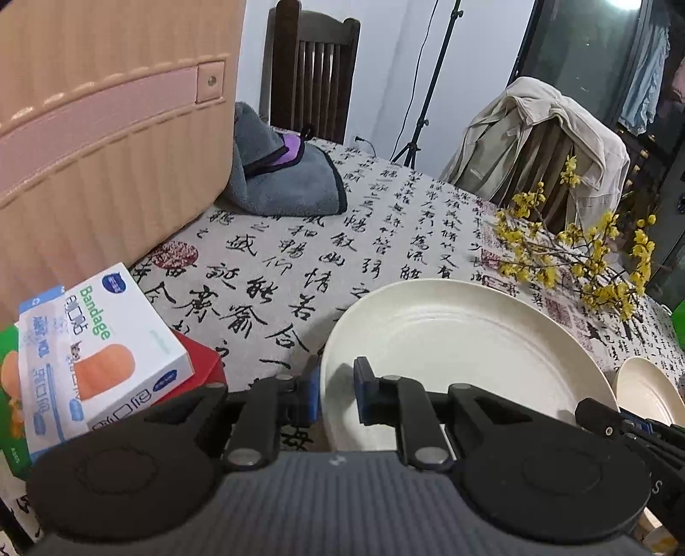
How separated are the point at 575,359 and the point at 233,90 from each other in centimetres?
33.4

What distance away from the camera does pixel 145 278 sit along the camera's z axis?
208 mm

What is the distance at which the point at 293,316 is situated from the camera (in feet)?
0.719

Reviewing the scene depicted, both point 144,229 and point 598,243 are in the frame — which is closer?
point 144,229

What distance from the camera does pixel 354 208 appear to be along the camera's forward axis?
33.5 cm

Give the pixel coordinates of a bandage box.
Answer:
(103, 343)

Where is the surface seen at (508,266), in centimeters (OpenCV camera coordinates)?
(18.3, -1.9, 31.3)

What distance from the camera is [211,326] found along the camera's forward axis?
0.196m

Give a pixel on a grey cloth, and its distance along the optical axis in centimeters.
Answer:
[287,184], 31.2 centimeters

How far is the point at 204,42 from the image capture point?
0.504ft

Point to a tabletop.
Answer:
(299, 239)

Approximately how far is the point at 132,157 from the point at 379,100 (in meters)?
1.572

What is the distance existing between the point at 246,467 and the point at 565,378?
0.761 feet

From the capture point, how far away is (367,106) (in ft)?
4.217

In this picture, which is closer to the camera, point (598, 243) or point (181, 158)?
point (181, 158)

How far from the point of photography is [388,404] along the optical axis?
0.330ft

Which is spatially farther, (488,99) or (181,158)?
(488,99)

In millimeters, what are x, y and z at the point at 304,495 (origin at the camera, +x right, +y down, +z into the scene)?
(-6, 38, 48)

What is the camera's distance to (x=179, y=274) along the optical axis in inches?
8.61

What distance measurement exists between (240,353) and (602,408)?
23.7 cm

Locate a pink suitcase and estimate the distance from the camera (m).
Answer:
(107,129), 0.126 m
